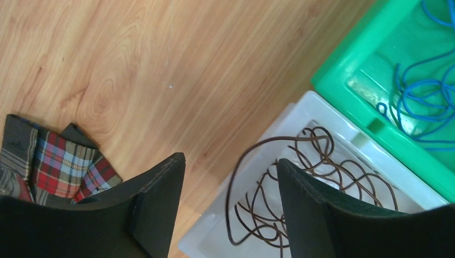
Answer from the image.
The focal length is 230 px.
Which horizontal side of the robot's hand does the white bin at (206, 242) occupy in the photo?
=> Left
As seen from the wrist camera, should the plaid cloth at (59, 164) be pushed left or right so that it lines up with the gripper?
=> Right
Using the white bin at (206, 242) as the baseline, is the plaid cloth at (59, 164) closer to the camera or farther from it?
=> Farther
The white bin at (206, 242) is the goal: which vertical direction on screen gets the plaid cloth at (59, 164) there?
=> Down
